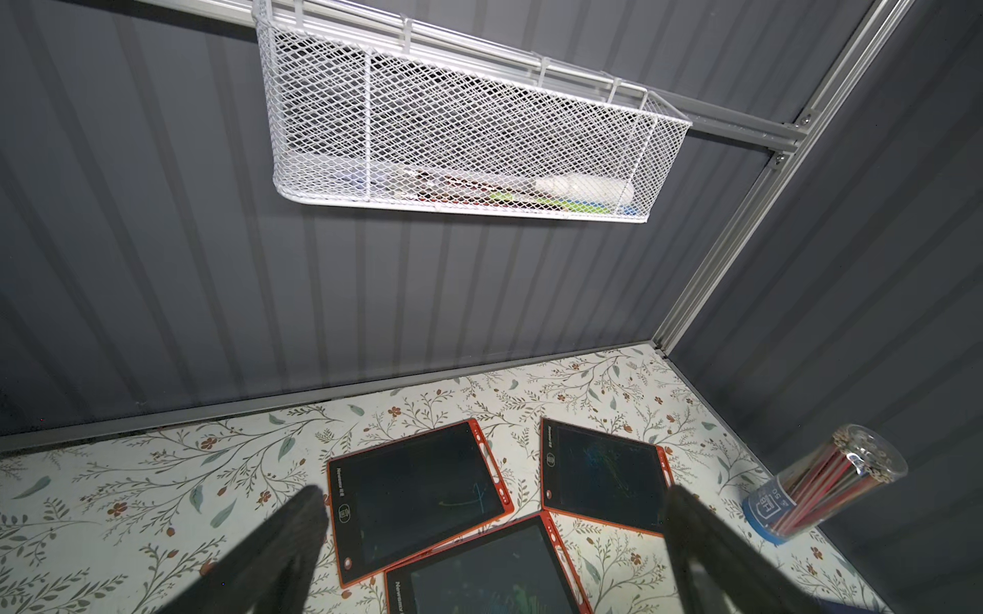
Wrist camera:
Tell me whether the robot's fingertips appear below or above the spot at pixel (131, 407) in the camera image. below
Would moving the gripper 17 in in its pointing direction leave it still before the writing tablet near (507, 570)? no
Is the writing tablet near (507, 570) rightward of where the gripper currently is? yes
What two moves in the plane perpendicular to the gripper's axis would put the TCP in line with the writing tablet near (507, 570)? right by 0.8 in, then down by 14.5 in
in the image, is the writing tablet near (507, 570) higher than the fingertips no
